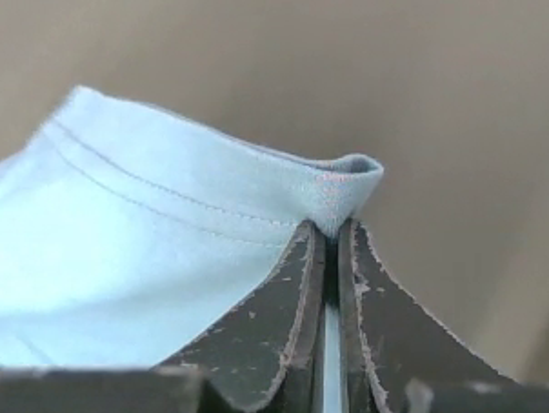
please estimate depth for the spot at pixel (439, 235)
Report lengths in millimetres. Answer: ~398 millimetres.
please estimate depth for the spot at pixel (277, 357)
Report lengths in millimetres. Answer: ~83 millimetres.
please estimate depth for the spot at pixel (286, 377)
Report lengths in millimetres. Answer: ~76 millimetres.
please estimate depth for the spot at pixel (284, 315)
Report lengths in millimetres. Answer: ~96 millimetres.
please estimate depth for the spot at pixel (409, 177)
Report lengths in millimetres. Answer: ~402 millimetres.
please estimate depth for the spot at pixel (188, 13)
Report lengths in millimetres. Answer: ~423 millimetres.
